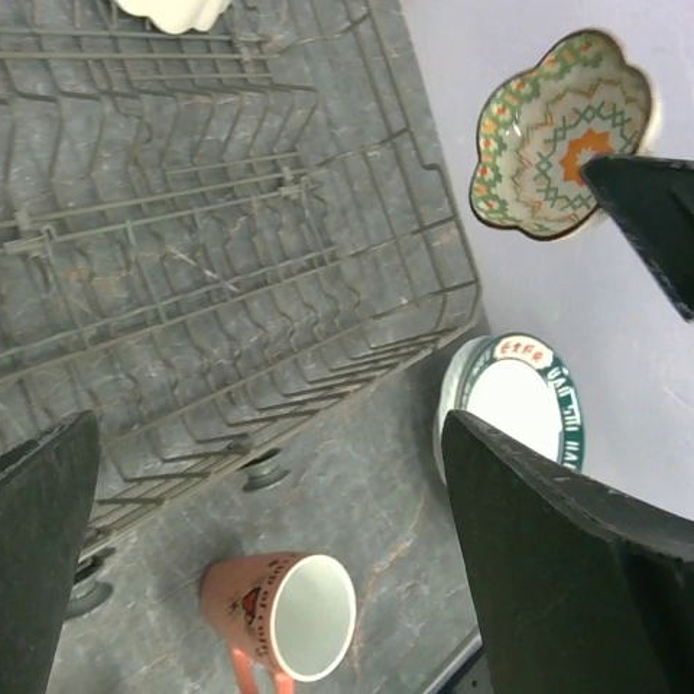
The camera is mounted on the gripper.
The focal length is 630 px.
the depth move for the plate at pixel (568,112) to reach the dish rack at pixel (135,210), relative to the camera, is farther
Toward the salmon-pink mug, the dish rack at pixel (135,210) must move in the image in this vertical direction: down.
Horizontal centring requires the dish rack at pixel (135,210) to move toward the right.
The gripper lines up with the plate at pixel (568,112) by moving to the right.
